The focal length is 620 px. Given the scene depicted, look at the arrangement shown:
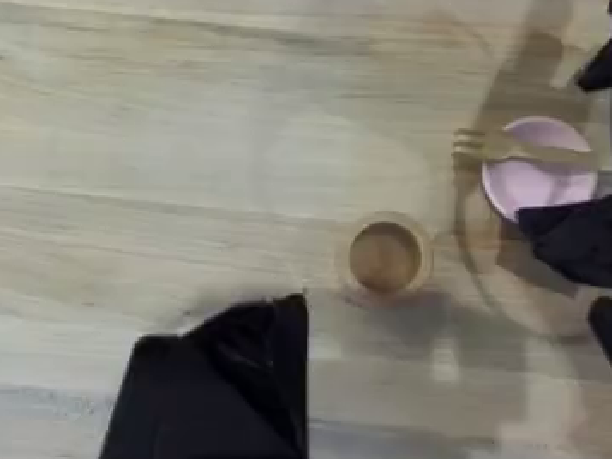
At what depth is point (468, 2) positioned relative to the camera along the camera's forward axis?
1.539ft

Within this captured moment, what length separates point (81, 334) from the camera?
0.432 meters

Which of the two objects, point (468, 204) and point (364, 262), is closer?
point (364, 262)

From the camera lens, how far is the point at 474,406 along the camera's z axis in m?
0.420

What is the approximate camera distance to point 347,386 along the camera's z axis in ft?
1.388

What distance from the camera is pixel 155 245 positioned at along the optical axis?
17.38 inches

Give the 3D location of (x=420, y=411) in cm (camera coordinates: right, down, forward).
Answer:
(7.9, 12.5, 41.9)

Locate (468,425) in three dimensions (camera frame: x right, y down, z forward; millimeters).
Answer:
(111, 134, 417)

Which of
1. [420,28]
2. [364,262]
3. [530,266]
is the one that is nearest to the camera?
[364,262]

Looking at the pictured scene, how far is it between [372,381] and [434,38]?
252mm

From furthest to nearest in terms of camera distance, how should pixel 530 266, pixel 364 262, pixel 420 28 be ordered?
pixel 420 28
pixel 530 266
pixel 364 262

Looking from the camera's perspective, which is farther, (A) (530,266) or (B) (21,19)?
(B) (21,19)

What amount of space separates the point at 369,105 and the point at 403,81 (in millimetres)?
31

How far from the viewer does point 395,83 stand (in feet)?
1.508

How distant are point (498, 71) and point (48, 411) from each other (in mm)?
399

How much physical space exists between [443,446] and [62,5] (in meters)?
0.418

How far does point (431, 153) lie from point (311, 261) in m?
0.116

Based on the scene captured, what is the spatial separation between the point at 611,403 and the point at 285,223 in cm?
25.5

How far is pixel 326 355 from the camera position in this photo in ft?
1.400

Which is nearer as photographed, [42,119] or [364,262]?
[364,262]

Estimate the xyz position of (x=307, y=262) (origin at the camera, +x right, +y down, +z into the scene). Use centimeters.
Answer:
(0.1, 2.4, 43.8)

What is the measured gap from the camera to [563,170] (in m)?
0.439

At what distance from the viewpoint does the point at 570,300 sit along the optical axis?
431mm
